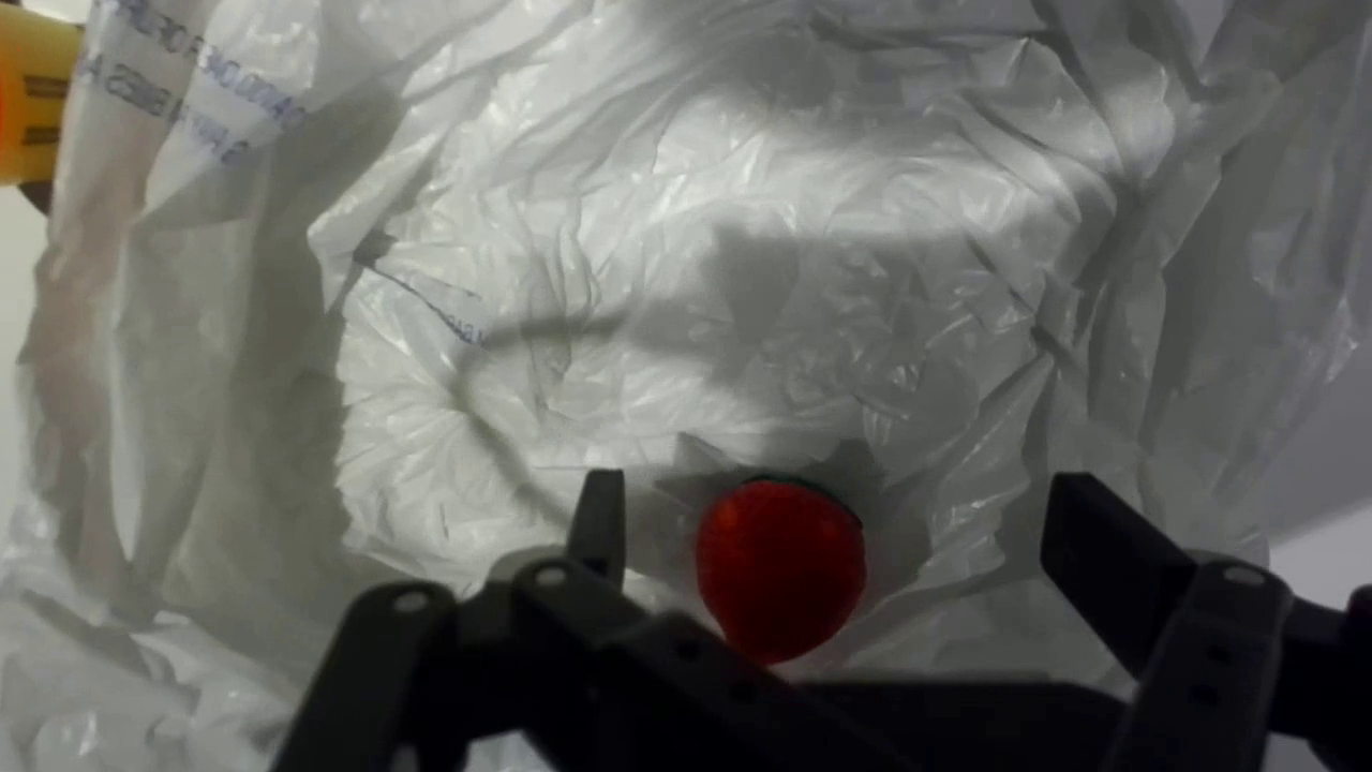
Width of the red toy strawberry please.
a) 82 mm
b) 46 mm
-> b) 46 mm
